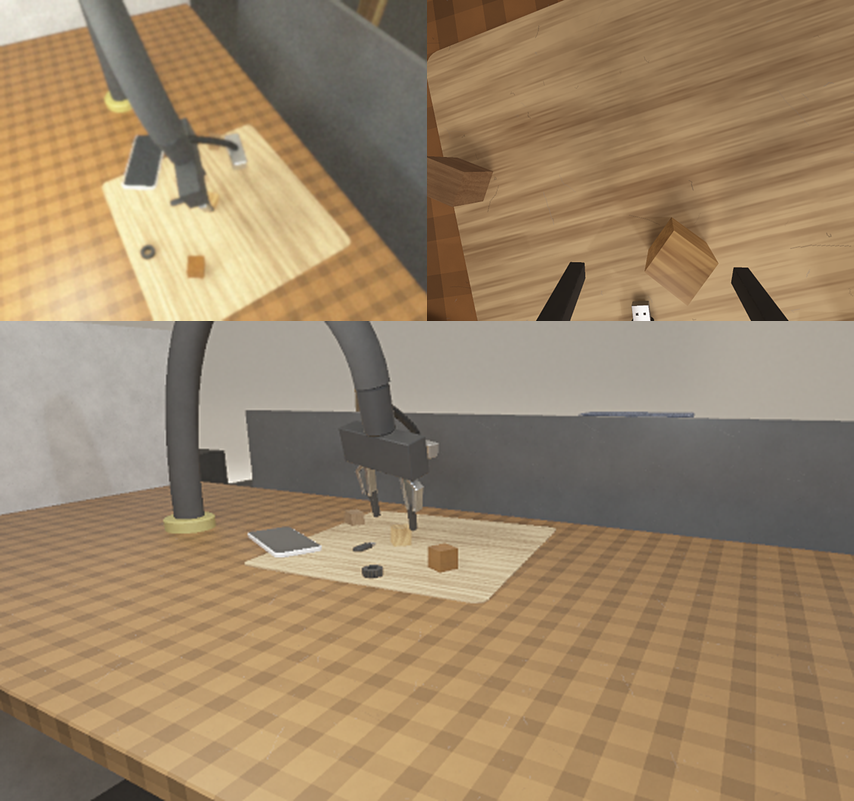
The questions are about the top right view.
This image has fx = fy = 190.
how far between pixel (767,181) and the cube at (680,261)
(Unit: centimeters)
=> 8.1 centimeters
how far between the block at (456,181) and pixel (668,301)
(Unit: centimeters)
=> 17.1 centimeters
how far between pixel (459,211) and pixel (581,261)
(Unit: centimeters)
=> 11.1 centimeters
how far between pixel (442,77) and pixel (783,132)
(Unit: centimeters)
=> 27.6 centimeters
How far into the scene is the block at (456,181), counting from the camera? (Unit: centimeters)
=> 13.1 centimeters
The cube at (680,261): less than 4 centimeters from camera?
=> No
For this image, determine the depth of pixel (543,151). (Unit: centimeters)
=> 14.9 centimeters
